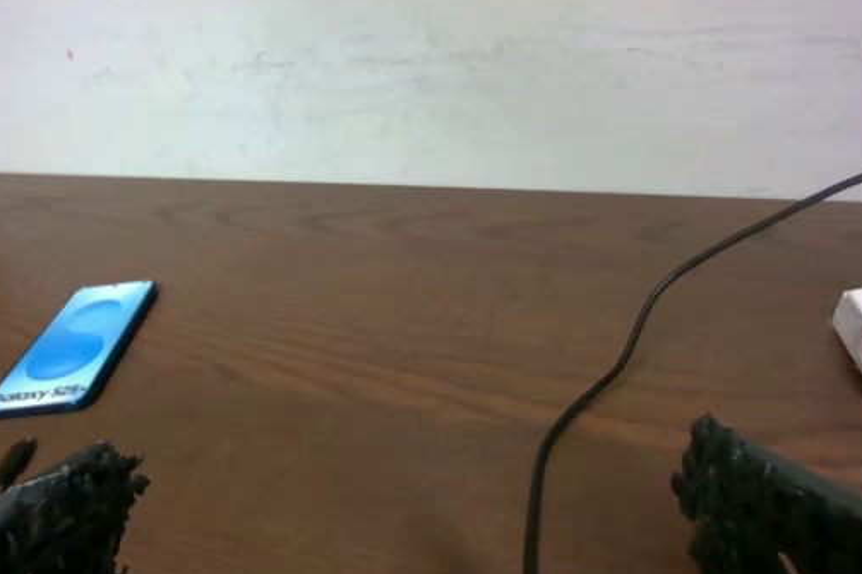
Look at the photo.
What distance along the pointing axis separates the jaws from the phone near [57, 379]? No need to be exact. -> Roughly 25 cm ahead of the tips.
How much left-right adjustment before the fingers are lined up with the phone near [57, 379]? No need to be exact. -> It's 23 cm left.
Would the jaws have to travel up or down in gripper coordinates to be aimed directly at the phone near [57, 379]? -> Move down.
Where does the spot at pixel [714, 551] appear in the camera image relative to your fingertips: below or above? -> The spot at pixel [714, 551] appears below the fingertips in the camera image.
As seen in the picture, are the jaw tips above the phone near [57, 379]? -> No.
